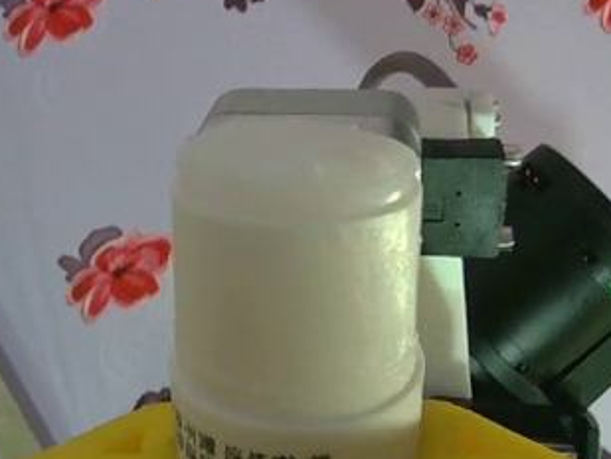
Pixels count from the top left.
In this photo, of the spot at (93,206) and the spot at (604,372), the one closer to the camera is the spot at (604,372).
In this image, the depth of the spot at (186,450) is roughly 7.4 centimetres.
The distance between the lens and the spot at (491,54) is 74.8 centimetres.
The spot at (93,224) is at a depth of 77.7 centimetres.
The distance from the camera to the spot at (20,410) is 73.9 centimetres.
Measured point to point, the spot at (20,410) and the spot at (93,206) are 20.4 centimetres apart.
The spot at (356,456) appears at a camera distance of 7.1 centimetres.
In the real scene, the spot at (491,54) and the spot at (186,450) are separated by 72.6 centimetres, point to point.
